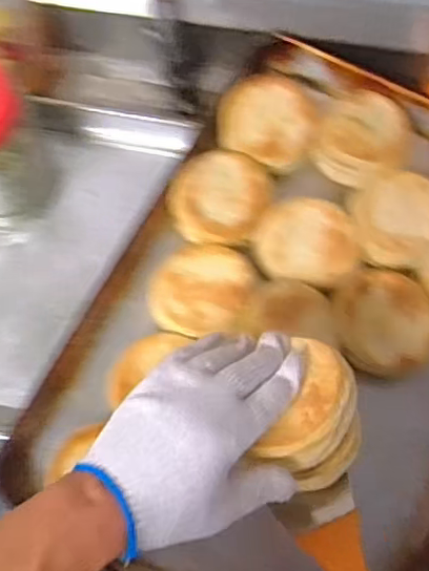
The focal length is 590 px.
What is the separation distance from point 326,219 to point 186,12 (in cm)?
31.2

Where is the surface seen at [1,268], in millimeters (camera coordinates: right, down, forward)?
(-261, -21, 705)

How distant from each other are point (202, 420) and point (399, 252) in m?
0.363

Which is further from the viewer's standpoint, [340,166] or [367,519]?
[340,166]

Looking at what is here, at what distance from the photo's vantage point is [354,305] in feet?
2.055

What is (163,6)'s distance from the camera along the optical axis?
2.368ft

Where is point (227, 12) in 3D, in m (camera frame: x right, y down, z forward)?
(0.014, -0.332, 0.734)

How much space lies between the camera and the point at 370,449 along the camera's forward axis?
0.631 m

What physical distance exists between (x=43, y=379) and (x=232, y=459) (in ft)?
0.908

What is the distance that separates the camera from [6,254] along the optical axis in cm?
70.9

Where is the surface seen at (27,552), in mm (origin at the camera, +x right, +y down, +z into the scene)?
(-108, 155, 328)

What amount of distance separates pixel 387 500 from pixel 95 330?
346 mm

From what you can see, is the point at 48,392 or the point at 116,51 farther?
the point at 116,51

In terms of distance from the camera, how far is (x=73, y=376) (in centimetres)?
61.1

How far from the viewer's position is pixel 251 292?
629mm

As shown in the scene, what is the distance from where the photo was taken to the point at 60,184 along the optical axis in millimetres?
716

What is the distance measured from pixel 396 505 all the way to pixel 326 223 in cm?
29.7

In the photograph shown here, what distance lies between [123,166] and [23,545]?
47.8 cm

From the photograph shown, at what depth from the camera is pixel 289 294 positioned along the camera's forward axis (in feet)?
2.069

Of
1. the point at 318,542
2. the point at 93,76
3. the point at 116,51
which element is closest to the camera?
the point at 318,542

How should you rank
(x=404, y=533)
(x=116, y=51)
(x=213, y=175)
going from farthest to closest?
(x=116, y=51) > (x=213, y=175) > (x=404, y=533)

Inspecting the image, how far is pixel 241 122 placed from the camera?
2.265 feet

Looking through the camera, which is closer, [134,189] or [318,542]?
[318,542]
